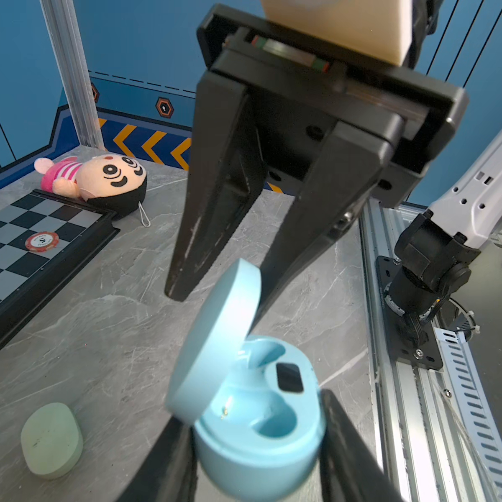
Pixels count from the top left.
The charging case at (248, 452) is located 28 mm from the end effector's fingertips.
